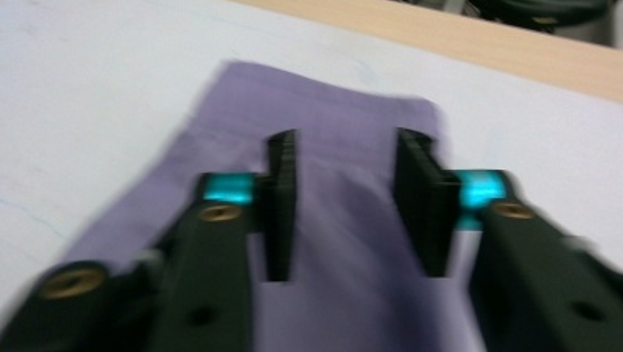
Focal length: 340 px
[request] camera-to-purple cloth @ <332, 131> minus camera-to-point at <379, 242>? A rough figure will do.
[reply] Around 37 millimetres, I think.
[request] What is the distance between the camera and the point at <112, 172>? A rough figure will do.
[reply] About 187 millimetres.
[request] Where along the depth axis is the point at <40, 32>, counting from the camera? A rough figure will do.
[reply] Close to 266 millimetres.
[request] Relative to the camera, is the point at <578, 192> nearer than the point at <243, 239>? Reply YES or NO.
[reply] NO.
